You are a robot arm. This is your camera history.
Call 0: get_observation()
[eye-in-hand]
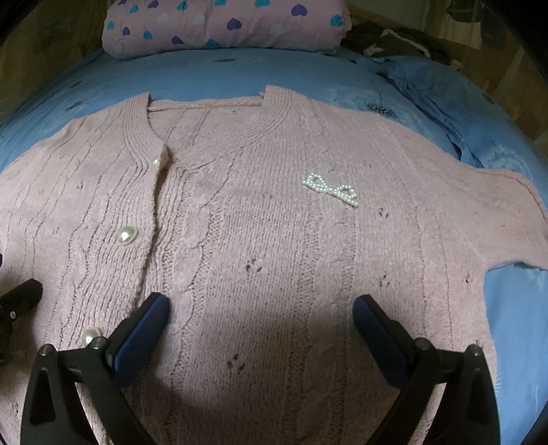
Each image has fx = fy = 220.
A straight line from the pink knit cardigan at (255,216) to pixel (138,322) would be 8.0 cm long.
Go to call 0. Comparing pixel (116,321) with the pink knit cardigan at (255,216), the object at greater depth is the pink knit cardigan at (255,216).
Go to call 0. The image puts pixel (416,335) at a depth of 8.4 cm.
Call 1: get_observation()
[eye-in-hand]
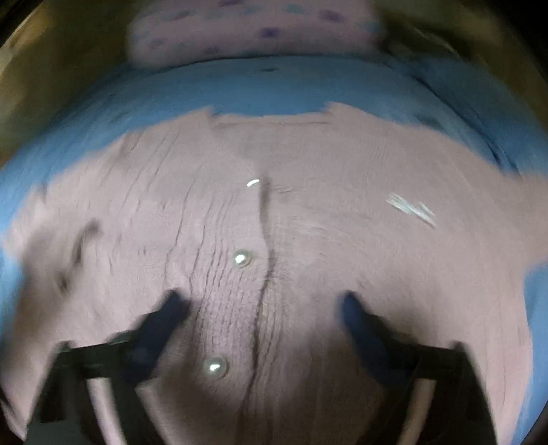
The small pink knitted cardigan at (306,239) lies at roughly 13.9 cm from the camera.
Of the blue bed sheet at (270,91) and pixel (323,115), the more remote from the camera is the blue bed sheet at (270,91).
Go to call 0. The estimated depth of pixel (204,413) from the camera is 6.3 cm.
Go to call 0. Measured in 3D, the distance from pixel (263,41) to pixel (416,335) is 70.2 cm.
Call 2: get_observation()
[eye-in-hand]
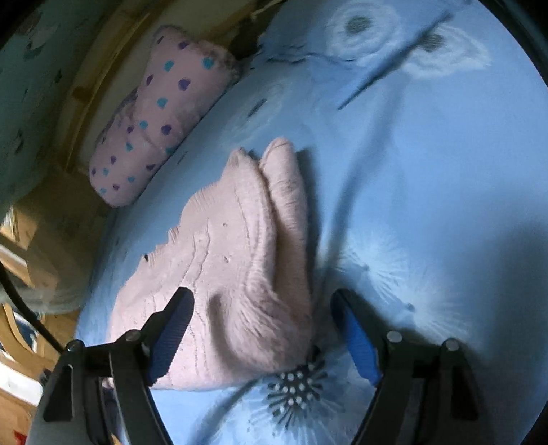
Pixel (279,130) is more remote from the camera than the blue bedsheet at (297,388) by 15.8 cm.
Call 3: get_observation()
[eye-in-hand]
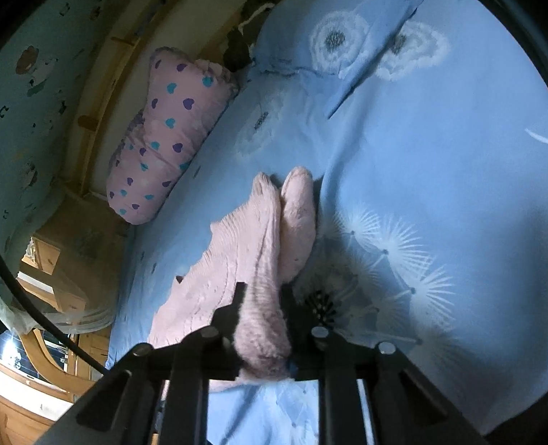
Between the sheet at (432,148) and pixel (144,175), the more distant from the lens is pixel (144,175).
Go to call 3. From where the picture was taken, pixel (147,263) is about 76.8 cm away.
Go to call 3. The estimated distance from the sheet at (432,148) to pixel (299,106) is 23.4 cm.
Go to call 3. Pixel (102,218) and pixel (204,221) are 149.7 cm apart.
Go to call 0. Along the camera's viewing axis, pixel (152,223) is 11.3 cm out.
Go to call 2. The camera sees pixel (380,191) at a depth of 12.0 cm.
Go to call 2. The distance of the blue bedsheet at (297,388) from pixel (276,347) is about 3.3 cm.
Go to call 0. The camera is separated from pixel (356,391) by 7.2 cm.
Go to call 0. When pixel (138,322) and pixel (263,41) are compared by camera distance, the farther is pixel (263,41).
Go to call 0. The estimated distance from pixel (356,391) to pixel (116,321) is 11.6 cm.
